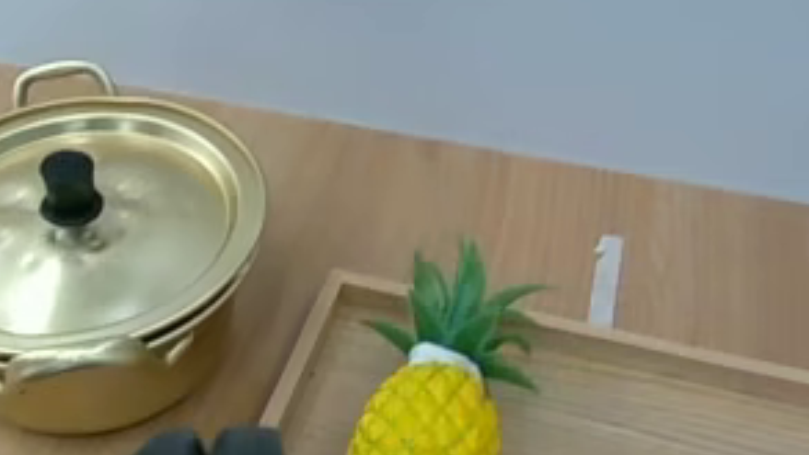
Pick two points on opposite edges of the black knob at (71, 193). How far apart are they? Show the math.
True size ≈ 3.4 cm
Endpoints: (71, 150), (71, 227)
Apparent size = 227 − 150 = 77 px
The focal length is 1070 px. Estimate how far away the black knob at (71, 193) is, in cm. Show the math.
Distance from the camera = focal length × true size / apparent size = 1070 × 3.4 / 77 = 47.2 cm
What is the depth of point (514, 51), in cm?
59.0
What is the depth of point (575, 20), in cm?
56.7
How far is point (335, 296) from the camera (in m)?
0.509
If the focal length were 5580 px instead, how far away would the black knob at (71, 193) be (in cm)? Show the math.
Distance from the camera = focal length × true size / apparent size = 5580 × 3.4 / 77 = 246.4 cm
